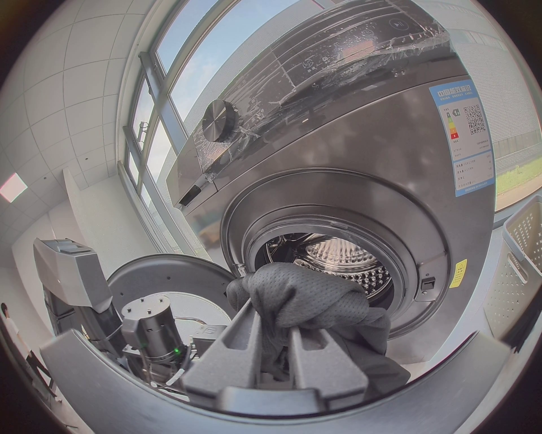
- camera-nearest of point x=375, y=299 and point x=157, y=151: Point x=375, y=299.
- point x=310, y=159 camera distance: 6in.
- closer to viewer point x=273, y=134 vs point x=398, y=187: Point x=398, y=187.
- sensor-to-point x=196, y=164 distance: 10in.
- point x=288, y=89 depth from viewpoint: 5in.
- estimated 3D distance, point x=398, y=187 to point x=196, y=164: 12in.
